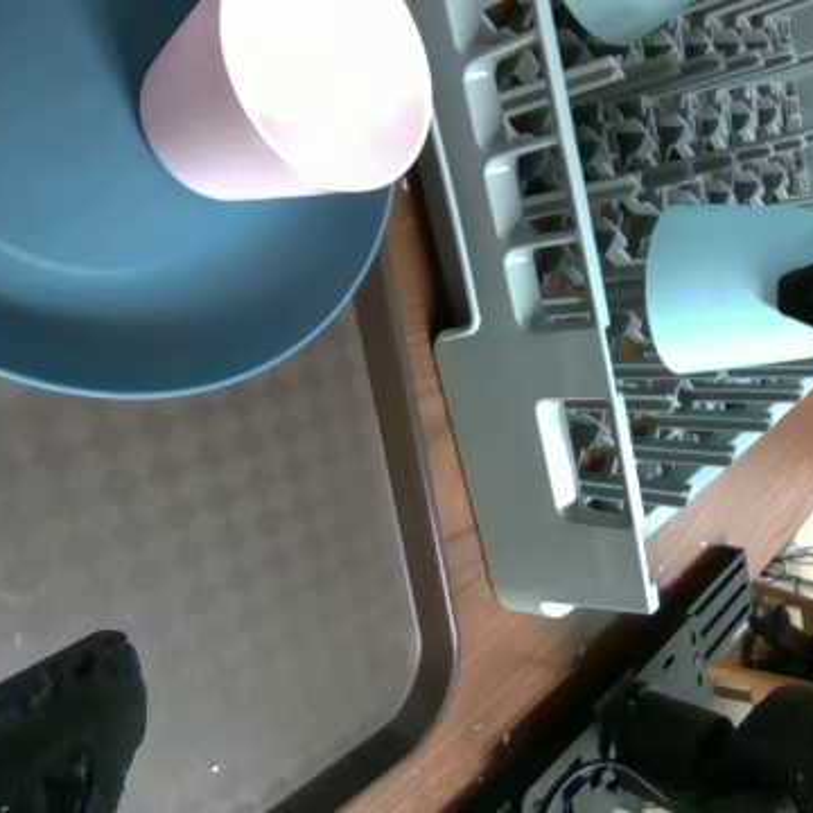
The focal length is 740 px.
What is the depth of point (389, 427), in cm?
34.6
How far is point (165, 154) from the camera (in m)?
0.258
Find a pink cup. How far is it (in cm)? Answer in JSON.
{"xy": [285, 86], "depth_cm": 21.2}
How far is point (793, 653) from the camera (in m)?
1.830
